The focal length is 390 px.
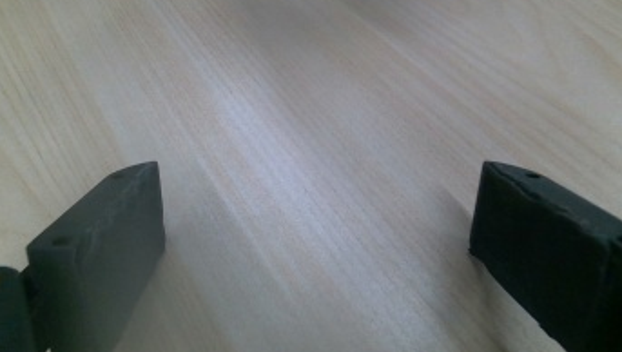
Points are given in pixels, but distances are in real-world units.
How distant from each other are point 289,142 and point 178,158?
3.2cm

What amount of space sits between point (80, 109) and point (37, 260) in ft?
0.243

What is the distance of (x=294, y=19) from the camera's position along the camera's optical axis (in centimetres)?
13.8

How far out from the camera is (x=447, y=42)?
0.137 meters

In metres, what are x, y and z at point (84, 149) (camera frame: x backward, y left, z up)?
(-0.110, 0.066, 0.008)

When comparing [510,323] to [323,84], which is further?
[323,84]

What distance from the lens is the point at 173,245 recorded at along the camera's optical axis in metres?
0.099

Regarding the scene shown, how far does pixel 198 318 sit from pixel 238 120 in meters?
0.057

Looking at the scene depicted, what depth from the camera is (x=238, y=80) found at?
0.124 m

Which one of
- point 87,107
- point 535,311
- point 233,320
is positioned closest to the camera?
point 535,311

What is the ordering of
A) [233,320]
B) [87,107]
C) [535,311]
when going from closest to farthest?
[535,311]
[233,320]
[87,107]

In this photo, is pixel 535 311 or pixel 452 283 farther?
pixel 452 283

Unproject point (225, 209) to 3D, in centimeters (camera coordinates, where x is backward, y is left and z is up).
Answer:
(-10.4, 2.3, -0.9)

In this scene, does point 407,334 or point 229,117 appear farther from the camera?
point 229,117

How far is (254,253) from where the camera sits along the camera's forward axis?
100 mm

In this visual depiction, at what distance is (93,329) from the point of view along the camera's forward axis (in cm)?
6.3

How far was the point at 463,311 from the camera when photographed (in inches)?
3.81

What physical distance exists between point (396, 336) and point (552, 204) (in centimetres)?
4.6

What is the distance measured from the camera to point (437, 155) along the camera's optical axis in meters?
0.116

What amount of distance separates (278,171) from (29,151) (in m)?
0.073

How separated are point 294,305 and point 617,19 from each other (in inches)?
5.97

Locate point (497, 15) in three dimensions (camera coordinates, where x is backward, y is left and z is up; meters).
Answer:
(-0.144, -0.067, 0.058)

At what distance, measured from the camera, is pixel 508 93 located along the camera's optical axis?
128mm
